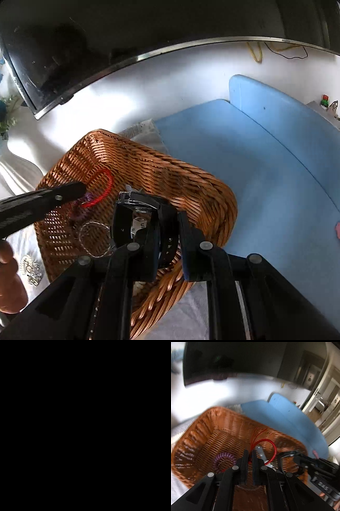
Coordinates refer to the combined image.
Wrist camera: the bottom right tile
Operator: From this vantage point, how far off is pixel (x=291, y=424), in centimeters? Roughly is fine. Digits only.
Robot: 36
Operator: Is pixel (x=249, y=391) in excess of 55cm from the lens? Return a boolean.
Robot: False
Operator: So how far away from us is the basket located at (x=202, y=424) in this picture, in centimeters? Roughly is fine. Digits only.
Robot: 16
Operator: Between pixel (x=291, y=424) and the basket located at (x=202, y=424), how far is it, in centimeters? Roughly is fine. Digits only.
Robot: 36
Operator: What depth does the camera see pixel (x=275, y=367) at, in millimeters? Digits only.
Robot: 161
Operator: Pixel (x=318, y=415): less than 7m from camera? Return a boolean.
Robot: True
